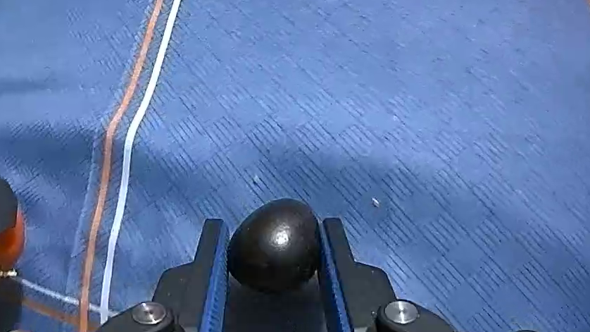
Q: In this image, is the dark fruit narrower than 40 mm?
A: Yes
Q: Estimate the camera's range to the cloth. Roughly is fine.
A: 152 mm
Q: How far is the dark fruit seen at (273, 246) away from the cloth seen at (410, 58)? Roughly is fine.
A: 88 mm
